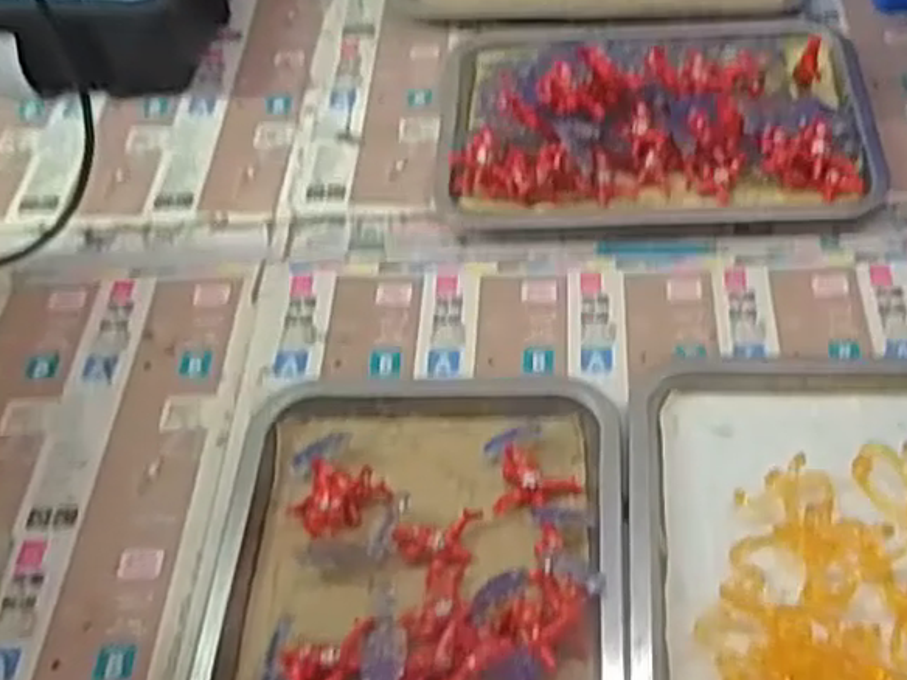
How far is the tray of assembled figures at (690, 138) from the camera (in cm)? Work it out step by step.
Endpoints: (445, 141), (876, 127)
Physical span ≈ 31.0 cm
Span in pixels = √((876 - 445)² + (141 - 127)²) = 431 px
Focal length ≈ 990 px
Distance = focal length × physical span / span in pixels = 990 × 31.0 / 431 = 71.2 cm
